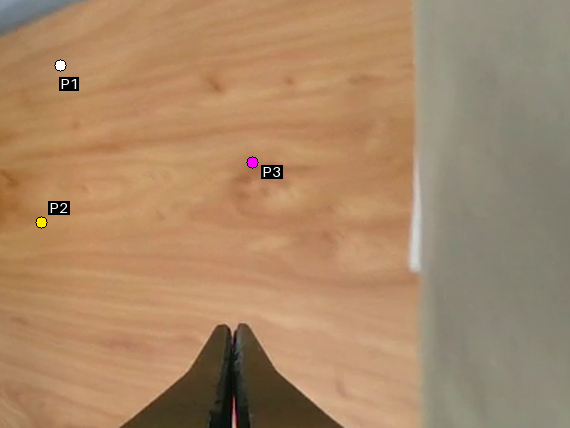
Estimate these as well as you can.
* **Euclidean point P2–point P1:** 0.131 m
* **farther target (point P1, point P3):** point P1
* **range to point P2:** 0.477 m
